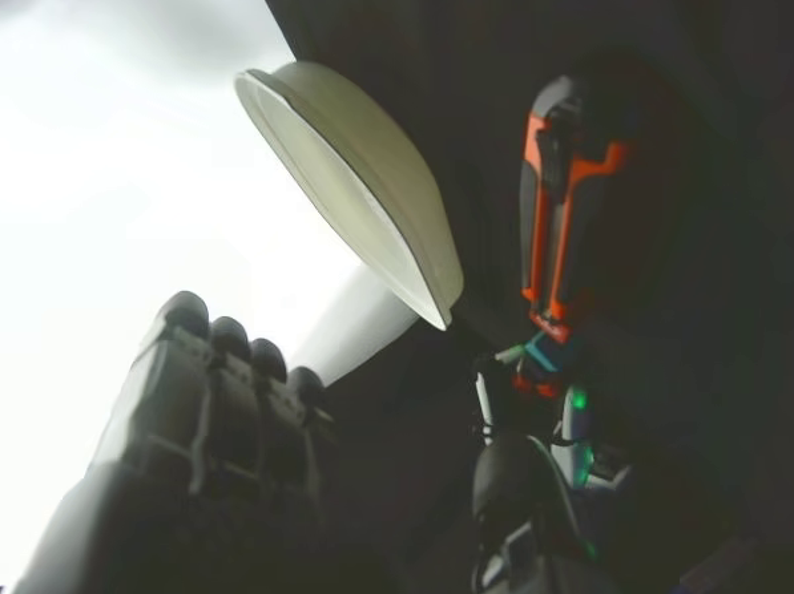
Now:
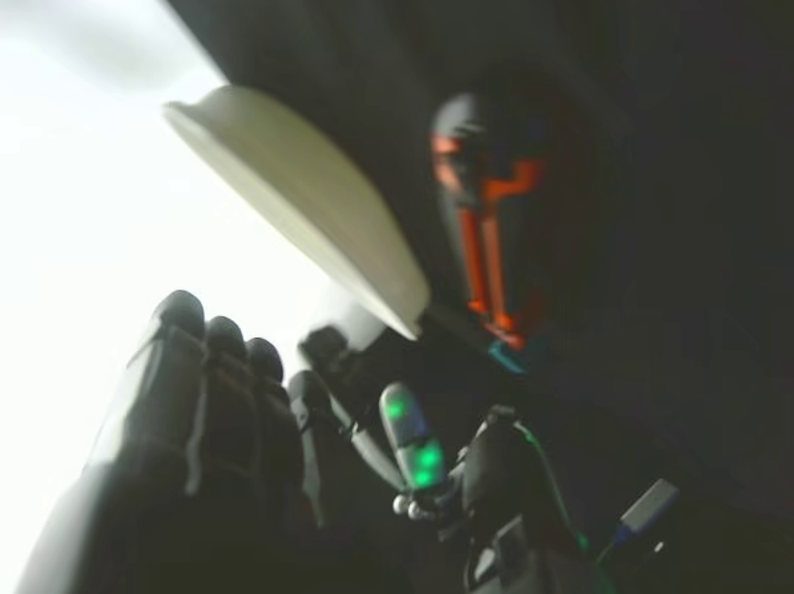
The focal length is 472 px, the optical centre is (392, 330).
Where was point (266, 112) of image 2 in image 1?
[340, 89]
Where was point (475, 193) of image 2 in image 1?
[560, 172]
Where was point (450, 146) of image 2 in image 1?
[545, 125]
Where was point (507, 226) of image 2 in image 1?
[582, 209]
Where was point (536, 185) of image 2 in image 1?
[621, 169]
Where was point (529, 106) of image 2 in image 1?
[630, 92]
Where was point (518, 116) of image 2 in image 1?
[618, 99]
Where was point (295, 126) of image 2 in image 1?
[366, 106]
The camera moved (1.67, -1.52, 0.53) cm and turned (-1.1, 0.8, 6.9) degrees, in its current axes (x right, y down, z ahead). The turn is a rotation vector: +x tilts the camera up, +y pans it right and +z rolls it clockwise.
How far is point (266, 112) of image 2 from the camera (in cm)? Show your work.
In image 1: (340, 89)
Lens distortion: too large to triangulate
Depth: about 21.4 cm
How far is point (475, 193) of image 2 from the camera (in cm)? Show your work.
In image 1: (560, 172)
Lens distortion: small
Corrected for the turn = (560, 172) rotated by (1.1, -0.8, -6.9) degrees = (533, 144)
Parallax in x = 533 - 475 = 58 px
Pixels from centre = 533 - 392 = 141 px
Depth = (focal length * move right - pixels from centre * move ahead) / parallax = (472 * 1.67 - 141 * 0.53) / 58 = (788.24 - 74.73) / 58 = 713.51 / 58 = 12.3 cm
